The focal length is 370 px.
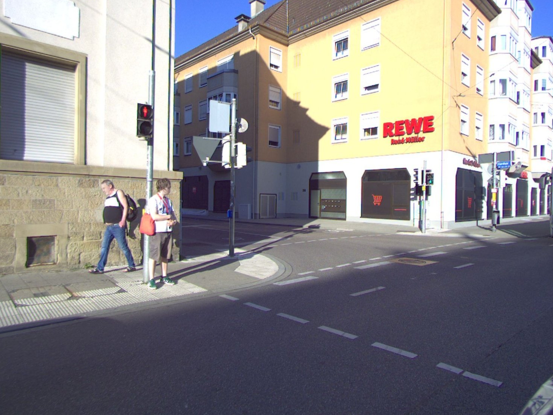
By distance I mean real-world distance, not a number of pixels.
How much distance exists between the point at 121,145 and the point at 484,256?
9.50m

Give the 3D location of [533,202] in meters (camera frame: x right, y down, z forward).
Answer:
(22.34, -0.43, 33.95)

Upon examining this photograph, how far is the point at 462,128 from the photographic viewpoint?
70.6ft

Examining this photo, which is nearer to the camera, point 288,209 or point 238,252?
point 238,252

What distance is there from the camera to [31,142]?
6.69m

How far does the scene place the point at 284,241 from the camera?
1339 cm

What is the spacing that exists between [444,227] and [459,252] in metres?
9.81

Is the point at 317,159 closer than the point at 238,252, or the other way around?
the point at 238,252

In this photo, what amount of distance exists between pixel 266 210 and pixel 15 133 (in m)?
21.3

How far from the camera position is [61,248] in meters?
6.84

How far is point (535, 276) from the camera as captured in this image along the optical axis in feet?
25.3

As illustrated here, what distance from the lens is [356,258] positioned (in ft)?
32.0

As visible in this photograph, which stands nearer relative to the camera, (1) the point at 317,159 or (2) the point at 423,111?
(2) the point at 423,111

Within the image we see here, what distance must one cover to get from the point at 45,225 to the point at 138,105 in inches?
110

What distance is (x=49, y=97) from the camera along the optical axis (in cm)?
689

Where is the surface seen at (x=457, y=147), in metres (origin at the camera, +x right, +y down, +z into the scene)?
(9.82, -3.15, 20.91)

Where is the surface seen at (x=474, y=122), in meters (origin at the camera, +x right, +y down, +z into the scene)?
(11.79, -4.88, 22.91)

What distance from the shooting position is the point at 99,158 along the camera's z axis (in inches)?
291

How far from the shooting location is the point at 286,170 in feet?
94.4

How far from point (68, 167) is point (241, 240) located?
7772 mm

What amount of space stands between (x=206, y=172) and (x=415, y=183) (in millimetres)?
16872

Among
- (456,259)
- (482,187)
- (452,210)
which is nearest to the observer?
(456,259)

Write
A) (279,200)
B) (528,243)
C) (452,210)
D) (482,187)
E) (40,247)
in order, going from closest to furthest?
(40,247), (528,243), (452,210), (482,187), (279,200)
